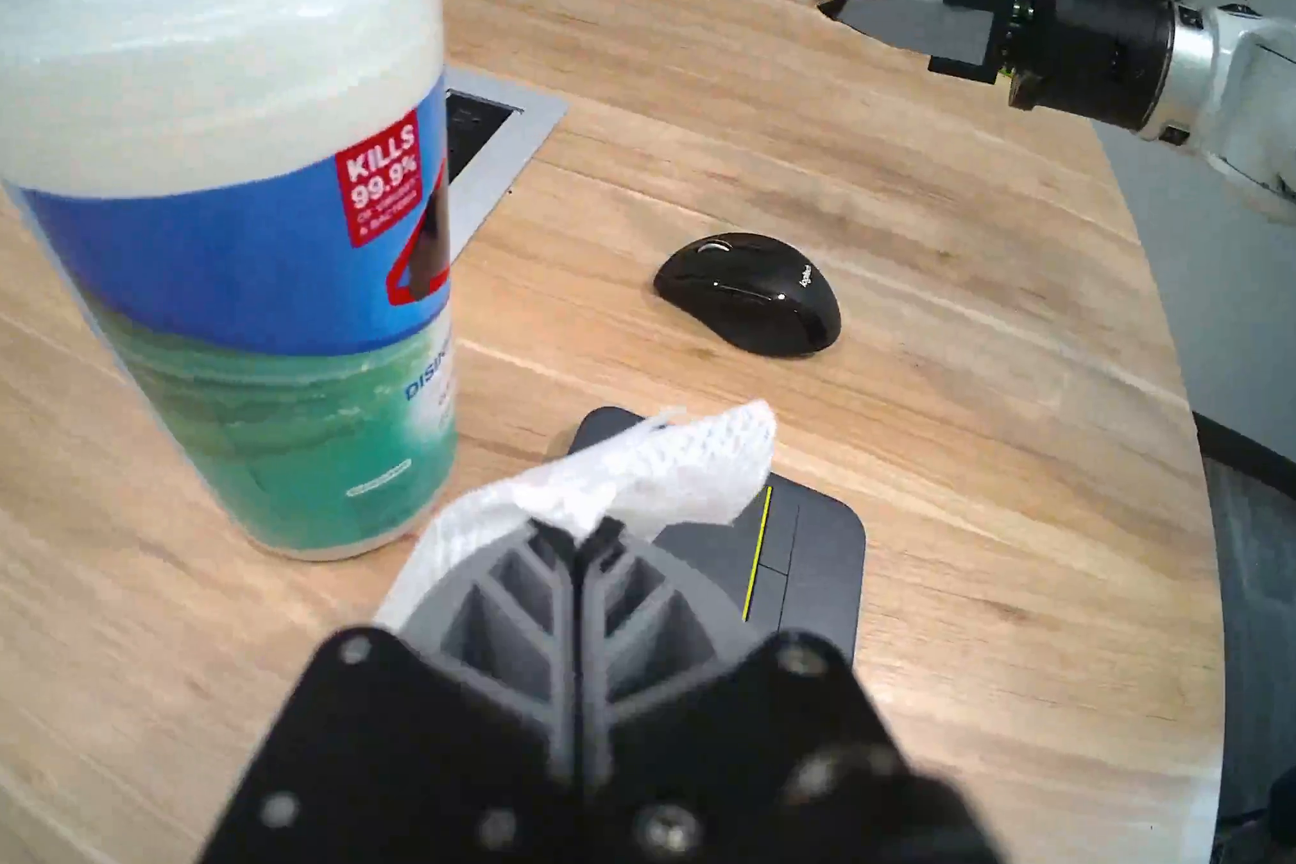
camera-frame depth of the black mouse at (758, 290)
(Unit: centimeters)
Roughly 33 cm.
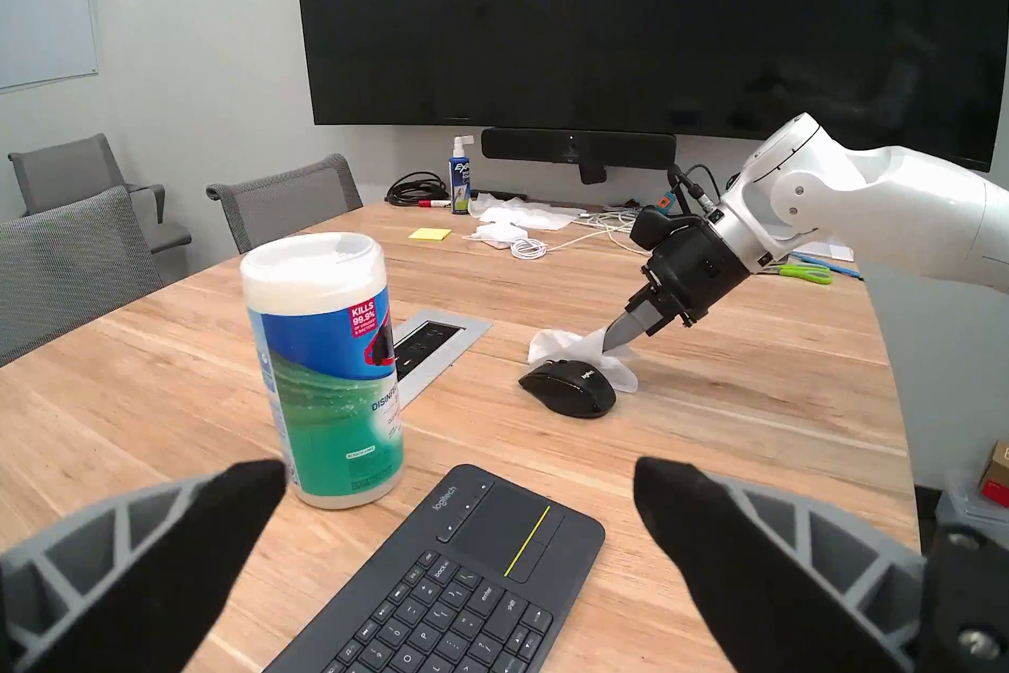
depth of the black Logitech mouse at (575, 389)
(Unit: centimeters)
Roughly 52 cm.
